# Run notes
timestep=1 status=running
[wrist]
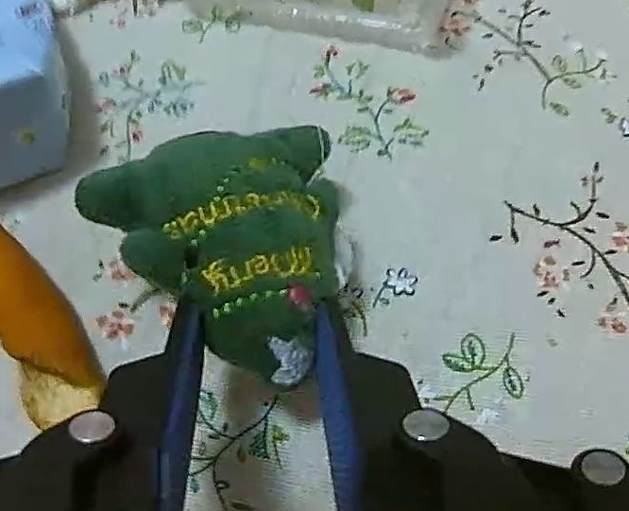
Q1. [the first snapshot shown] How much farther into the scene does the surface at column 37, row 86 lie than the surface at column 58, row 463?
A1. My estimate is 8.6 centimetres.

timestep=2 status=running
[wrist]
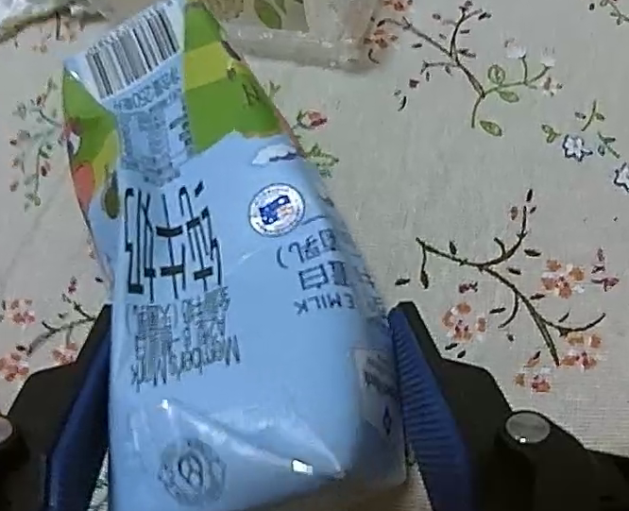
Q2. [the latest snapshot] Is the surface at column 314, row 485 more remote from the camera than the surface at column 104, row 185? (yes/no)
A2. no

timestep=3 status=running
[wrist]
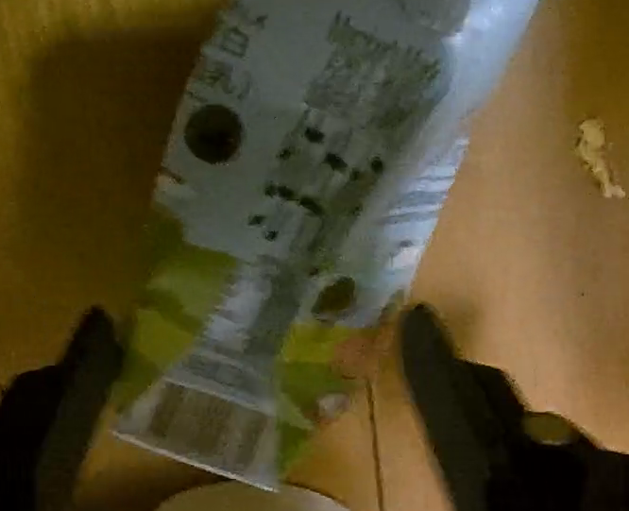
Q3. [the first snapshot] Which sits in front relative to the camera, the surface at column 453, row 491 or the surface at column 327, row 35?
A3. The surface at column 453, row 491 is closer.

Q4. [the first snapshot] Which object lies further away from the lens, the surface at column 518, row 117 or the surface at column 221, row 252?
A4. The surface at column 518, row 117 is more distant.

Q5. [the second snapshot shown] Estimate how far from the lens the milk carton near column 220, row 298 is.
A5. Approximately 9.9 centimetres.

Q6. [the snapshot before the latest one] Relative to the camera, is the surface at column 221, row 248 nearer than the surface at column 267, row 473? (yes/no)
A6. no

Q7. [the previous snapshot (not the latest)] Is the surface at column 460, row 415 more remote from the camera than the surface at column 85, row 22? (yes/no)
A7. no

